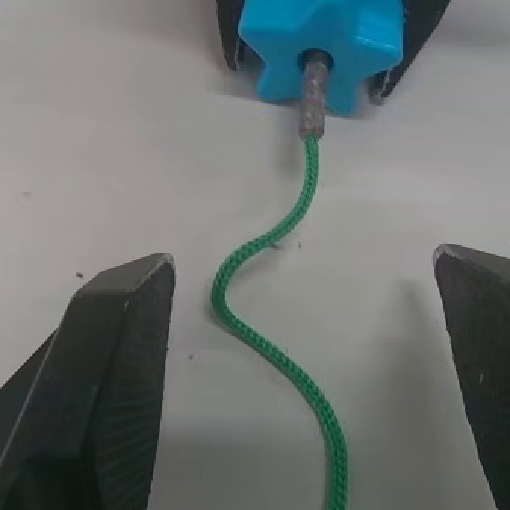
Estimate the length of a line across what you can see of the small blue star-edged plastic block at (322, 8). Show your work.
Actual size ≈ 3.1 cm
Endpoints: (244, 8), (401, 8)
Size in pixels = 401 - 244 = 157 px
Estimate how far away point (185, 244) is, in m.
0.110
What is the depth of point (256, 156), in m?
0.123
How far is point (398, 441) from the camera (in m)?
0.096
